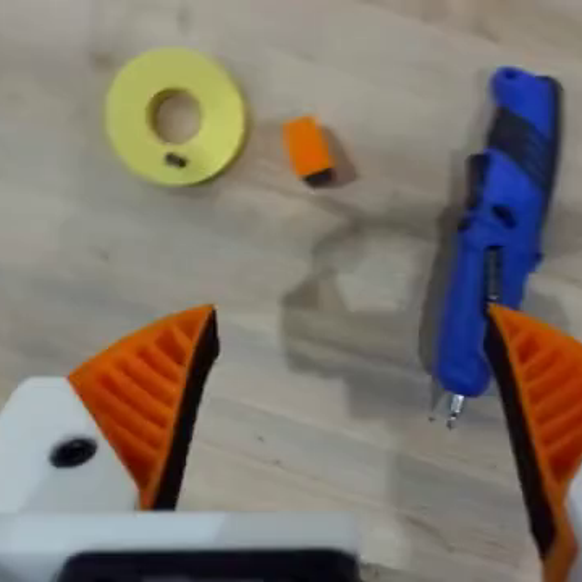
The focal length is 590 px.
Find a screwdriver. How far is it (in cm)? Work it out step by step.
Position in the image: (498, 227)
Opposite edges: (451, 395), (542, 76)
Span in pixels = √((542 - 451)² + (395 - 76)²) = 332 px
Real span ≈ 20.3 cm
Depth = focal length × real span / span in pixels = 590 × 20.3 / 332 = 36.1 cm
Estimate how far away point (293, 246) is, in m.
0.40
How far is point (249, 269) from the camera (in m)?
0.41
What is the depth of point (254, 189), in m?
0.40
